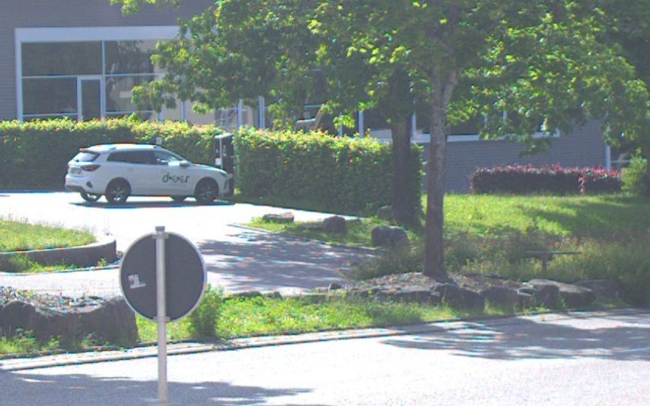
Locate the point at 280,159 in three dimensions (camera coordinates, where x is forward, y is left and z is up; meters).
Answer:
(73.99, 1.22, 1.17)

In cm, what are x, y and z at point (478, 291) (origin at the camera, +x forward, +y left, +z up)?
(4077, -231, -133)

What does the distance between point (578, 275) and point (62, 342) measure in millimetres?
18467

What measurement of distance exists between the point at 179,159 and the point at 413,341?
128 feet

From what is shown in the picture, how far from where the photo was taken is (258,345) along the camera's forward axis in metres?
31.4

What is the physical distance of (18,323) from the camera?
92.7 ft

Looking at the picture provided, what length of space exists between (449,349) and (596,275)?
537 inches

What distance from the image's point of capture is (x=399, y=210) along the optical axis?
68.1 meters

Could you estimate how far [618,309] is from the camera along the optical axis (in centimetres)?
4351

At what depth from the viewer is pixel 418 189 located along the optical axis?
207 feet

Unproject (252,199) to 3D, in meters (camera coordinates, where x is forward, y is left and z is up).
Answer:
(73.35, 1.98, 0.11)

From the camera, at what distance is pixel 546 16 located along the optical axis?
137ft

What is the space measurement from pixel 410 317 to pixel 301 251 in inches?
780

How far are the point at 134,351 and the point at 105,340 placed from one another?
40cm

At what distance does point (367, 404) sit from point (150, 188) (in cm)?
4972

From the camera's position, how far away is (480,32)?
1662 inches

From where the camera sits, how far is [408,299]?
40.6 m

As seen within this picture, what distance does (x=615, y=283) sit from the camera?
147ft
